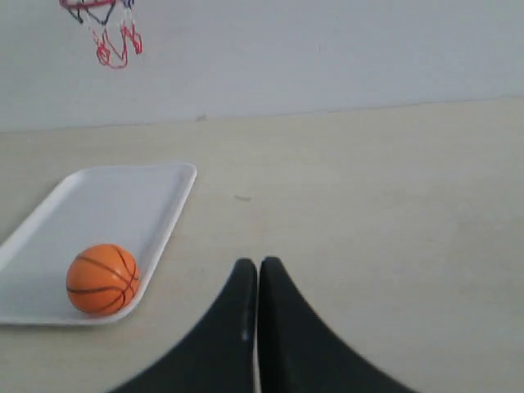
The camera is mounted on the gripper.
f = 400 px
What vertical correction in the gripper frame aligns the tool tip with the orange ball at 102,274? 12.2 cm down
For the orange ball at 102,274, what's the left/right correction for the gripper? 13.0 cm left
